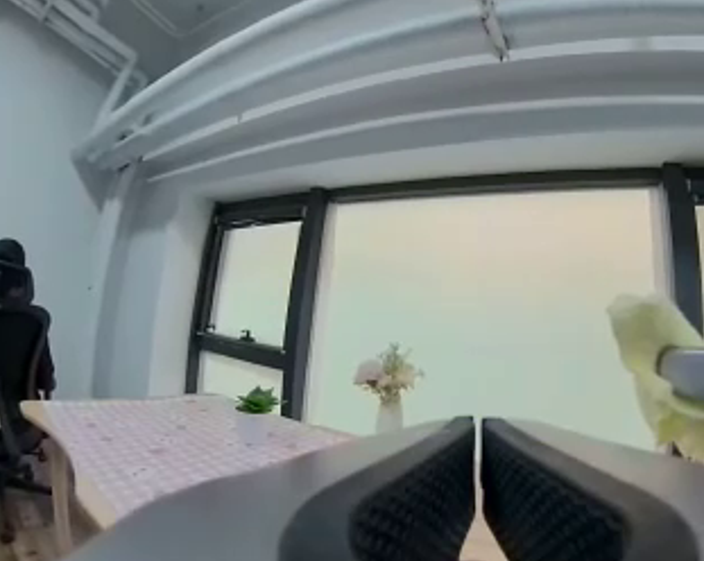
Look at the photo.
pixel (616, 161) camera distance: 3.2 feet
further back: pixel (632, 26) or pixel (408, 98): Pixel (408, 98)
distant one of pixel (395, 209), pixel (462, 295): Pixel (395, 209)
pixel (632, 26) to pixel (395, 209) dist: 4.2 feet
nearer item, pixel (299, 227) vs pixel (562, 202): Pixel (562, 202)
